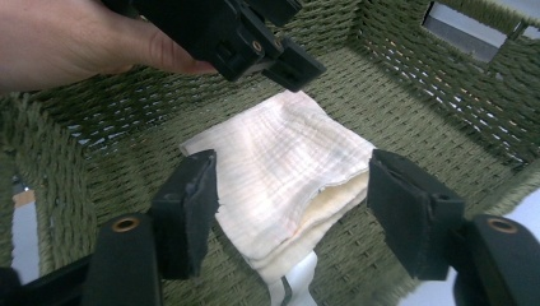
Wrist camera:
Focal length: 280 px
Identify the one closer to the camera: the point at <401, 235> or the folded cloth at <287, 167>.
The point at <401, 235> is nearer the lens.
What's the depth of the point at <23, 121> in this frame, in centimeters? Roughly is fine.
20cm, roughly.
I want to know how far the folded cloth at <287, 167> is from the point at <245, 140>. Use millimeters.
Approximately 49mm.
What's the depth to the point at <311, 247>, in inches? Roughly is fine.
The point at <311, 247> sits about 8in away.
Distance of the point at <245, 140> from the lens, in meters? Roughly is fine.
Roughly 0.26m from the viewpoint.
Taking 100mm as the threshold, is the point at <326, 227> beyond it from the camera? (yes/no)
Yes.
